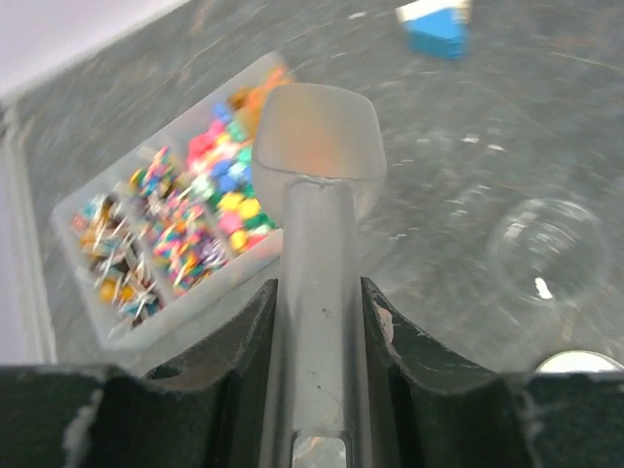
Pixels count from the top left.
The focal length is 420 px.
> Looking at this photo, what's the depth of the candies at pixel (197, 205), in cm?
approximately 42.0 cm
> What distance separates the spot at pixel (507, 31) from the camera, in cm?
approximately 42.9 cm
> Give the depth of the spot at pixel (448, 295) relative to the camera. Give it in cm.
approximately 37.7 cm
